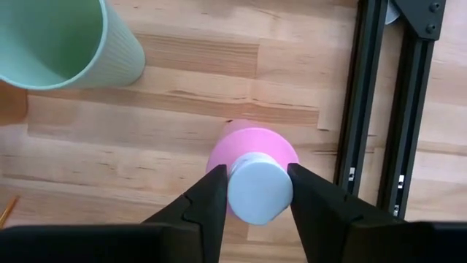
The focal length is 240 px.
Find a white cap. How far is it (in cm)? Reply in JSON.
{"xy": [260, 189], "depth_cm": 9.3}
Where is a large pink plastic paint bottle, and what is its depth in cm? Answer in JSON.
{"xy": [255, 164], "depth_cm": 9.2}
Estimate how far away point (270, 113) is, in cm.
25.8
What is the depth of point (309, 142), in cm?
26.3
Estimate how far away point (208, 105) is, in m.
0.25
